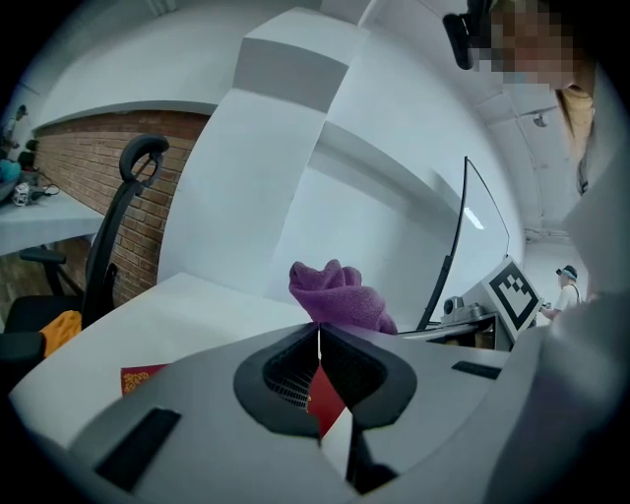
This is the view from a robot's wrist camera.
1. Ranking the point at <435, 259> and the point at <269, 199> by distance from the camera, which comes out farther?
the point at <435, 259>
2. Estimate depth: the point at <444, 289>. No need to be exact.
roughly 530 mm
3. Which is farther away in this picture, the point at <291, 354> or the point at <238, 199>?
the point at <238, 199>
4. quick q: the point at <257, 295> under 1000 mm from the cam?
yes
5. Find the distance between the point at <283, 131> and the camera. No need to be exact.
roughly 422 mm
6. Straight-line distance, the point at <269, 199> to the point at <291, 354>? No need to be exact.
roughly 453 mm
